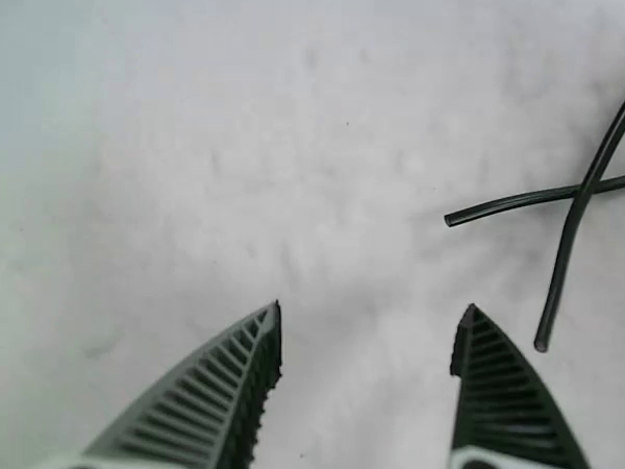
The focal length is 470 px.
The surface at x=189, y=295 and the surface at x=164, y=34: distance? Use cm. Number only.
9.7
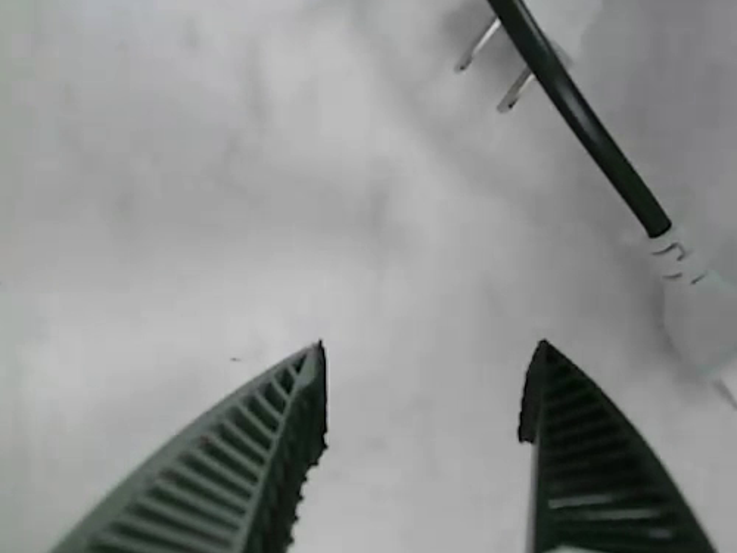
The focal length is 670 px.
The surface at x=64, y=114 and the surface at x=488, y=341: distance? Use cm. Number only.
10.1
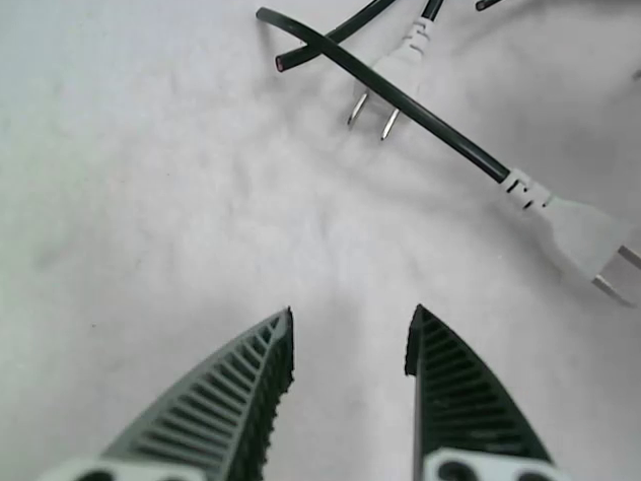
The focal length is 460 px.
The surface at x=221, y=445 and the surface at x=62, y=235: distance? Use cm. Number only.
11.1
